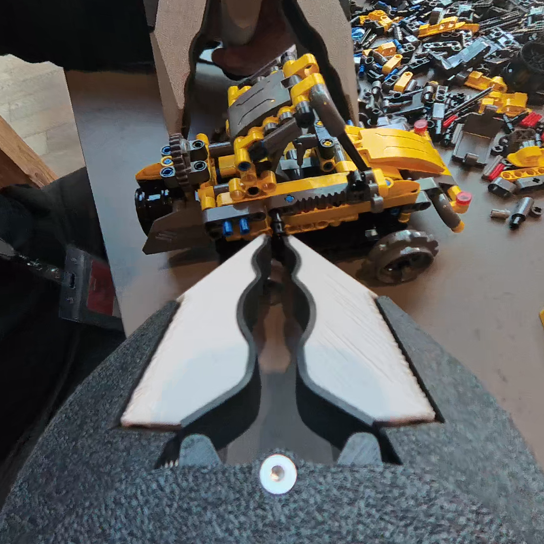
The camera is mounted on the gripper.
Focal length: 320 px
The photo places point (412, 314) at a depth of 18.0cm.
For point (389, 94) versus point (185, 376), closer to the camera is point (185, 376).
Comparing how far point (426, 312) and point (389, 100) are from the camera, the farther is point (389, 100).
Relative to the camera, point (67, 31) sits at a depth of 28.8cm.
